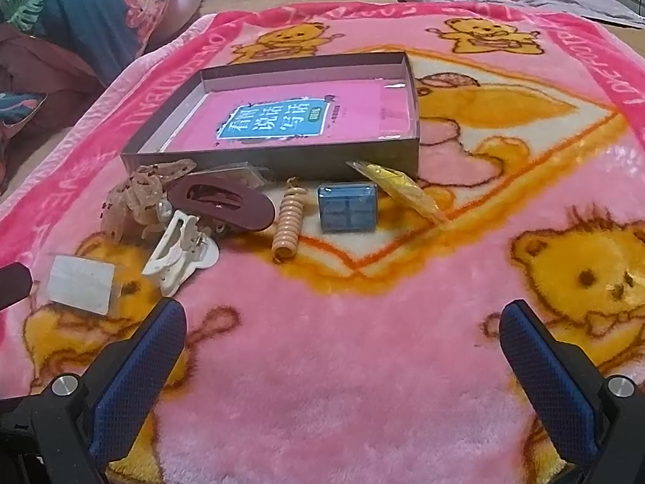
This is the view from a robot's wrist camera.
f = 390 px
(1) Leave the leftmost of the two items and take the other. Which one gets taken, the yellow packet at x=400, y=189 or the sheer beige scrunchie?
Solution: the yellow packet
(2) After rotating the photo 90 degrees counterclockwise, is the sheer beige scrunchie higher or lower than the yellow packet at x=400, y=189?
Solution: lower
